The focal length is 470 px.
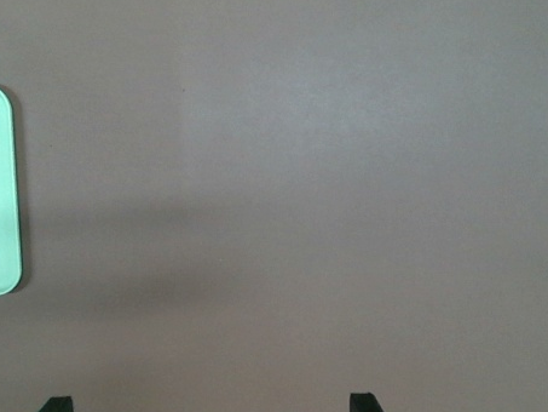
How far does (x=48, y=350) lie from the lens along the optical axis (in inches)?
23.47

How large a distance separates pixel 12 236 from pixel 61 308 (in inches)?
4.35

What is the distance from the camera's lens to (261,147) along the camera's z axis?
0.583 meters

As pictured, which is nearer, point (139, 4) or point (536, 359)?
point (139, 4)

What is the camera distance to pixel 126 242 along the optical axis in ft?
1.924

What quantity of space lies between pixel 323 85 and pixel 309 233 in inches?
7.16

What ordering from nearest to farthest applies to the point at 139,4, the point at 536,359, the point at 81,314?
1. the point at 139,4
2. the point at 81,314
3. the point at 536,359

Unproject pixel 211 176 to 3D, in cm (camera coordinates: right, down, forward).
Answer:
(-7.9, -3.7, 58.4)

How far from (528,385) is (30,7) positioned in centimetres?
80.1

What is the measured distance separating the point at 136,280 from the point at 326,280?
0.246 metres

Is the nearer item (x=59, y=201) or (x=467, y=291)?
(x=59, y=201)

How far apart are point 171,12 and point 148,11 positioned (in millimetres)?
27

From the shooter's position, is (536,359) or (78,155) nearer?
(78,155)

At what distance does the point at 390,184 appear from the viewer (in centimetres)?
59.9

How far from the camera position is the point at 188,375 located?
61.2cm

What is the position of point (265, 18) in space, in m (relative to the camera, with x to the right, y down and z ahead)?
(-0.011, -0.221, 0.566)

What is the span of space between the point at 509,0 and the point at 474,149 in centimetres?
17.6

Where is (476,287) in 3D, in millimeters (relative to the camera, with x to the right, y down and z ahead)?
(263, 107, 622)

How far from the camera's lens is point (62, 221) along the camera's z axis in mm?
578

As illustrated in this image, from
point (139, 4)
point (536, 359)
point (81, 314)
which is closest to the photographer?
point (139, 4)

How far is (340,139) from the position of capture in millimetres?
589

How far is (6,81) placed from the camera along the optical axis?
1.818 feet

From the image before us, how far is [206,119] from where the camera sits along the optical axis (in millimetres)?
575
